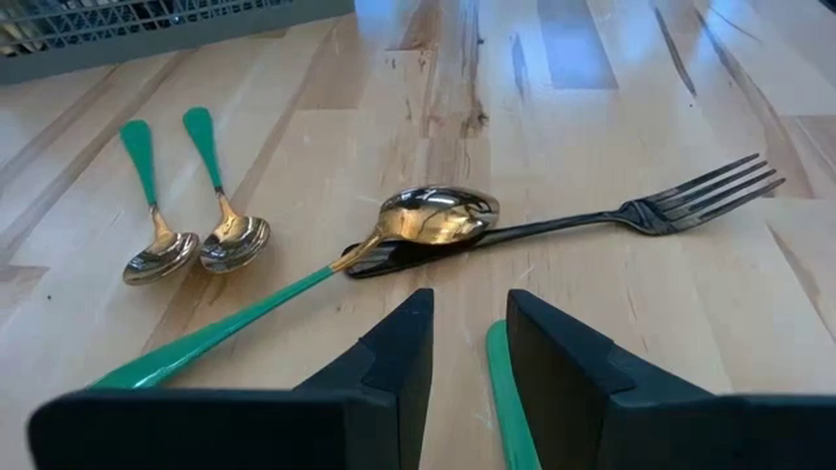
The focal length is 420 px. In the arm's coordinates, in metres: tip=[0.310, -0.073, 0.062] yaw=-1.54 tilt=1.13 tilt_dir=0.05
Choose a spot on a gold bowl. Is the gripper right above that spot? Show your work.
Gold bowl: pixel (438, 216)
Spot straight below the gripper: (456, 411)
Gap right in the picture ≈ -0.004 m
Gap up in the picture ≈ 0.082 m
Picture right, in the arm's axes = (cos(yaw), sin(yaw)) = (cos(-1.54), sin(-1.54)) = (0.031, -1.000)
Picture up, in the arm's axes = (-sin(yaw), cos(yaw)) = (1.000, 0.031)
Move = gap right × picture right + gap up × picture up = -0.004 × (0.031, -1.000) + 0.082 × (1.000, 0.031) = (0.082, 0.007) m
New position = tip + move = (0.310, -0.073) + (0.082, 0.007) = (0.392, -0.066) m
Length of the move = √(0.082² + 0.007²) = 0.082 m
Lined up (within 0.02 m)? 0.082 ≥ 0.02, so no
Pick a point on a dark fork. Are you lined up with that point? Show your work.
Dark fork: pixel (653, 210)
Spot straight below the gripper: (456, 411)
Gap right in the picture ≈ 0.102 m
Gap up in the picture ≈ 0.093 m
Picture right, in the arm's axes = (cos(yaw), sin(yaw)) = (cos(-1.54), sin(-1.54)) = (0.031, -1.000)
Picture up, in the arm's axes = (-sin(yaw), cos(yaw)) = (1.000, 0.031)
Move = gap right × picture right + gap up × picture up = 0.102 × (0.031, -1.000) + 0.093 × (1.000, 0.031) = (0.096, -0.099) m
New position = tip + move = (0.310, -0.073) + (0.096, -0.099) = (0.406, -0.172) m
Length of the move = √(0.096² + (-0.099)²) = 0.138 m
Lined up (within 0.02 m)? 0.138 ≥ 0.02, so no
